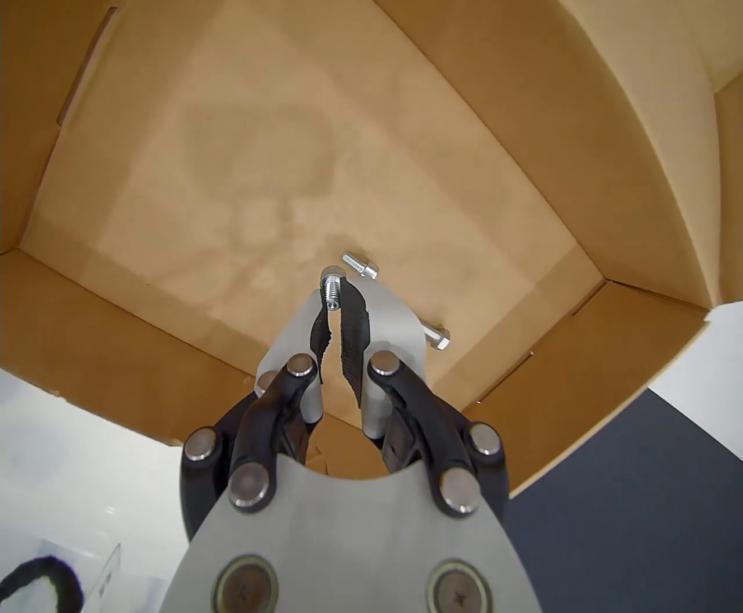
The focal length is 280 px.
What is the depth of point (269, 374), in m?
0.088
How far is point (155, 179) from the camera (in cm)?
13.5
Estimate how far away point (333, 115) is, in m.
0.132
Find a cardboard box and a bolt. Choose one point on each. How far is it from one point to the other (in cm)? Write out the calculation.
Cardboard box: pixel (525, 165), depth ≈ 14.5 cm
Bolt: pixel (364, 267), depth ≈ 15.7 cm
Difference across the image ≈ 10.3 cm
Depth difference = 15.7 - 14.5 = 1.2 cm
Distance = sqrt(difference across the image^2 + depth difference^2) = sqrt(10.3^2 + 1.2^2) = 10.4 cm
